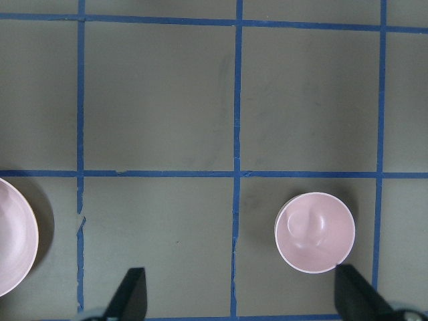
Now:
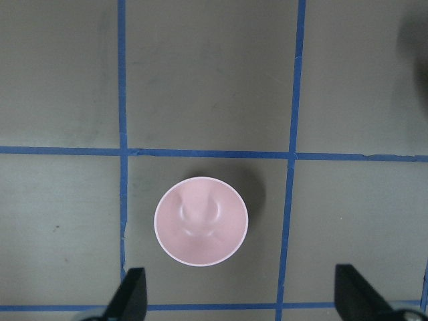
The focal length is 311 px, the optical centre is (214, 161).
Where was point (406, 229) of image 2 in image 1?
out of view
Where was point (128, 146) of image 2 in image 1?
[241, 169]
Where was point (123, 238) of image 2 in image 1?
[234, 251]
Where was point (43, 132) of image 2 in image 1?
[170, 158]
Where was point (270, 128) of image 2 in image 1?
[360, 151]
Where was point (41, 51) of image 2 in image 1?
[172, 92]
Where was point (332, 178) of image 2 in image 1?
[415, 194]
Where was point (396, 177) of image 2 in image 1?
out of view
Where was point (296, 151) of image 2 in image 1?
[383, 171]
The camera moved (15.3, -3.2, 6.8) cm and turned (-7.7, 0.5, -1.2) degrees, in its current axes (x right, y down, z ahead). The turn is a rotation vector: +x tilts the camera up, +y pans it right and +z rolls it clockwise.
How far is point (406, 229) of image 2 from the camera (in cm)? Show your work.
Same point in image 1: out of view, so can't triangulate
Depth ≈ 45.8 cm
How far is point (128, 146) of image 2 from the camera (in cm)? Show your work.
Same point in image 1: (241, 169)
Lens distortion: small
Corrected for the turn = (241, 169) rotated by (7.7, -0.5, 1.2) degrees = (239, 128)
Parallax in x = 239 - 128 = 111 px
Pixels from centre = 239 - 214 = 25 px
Depth = (focal length * move right - pixels from centre * move ahead) / parallax = (311 * 15.3 - 25 * 6.8) / 111 = (4758.3 - 170) / 111 = 4588.3 / 111 = 41.3 cm
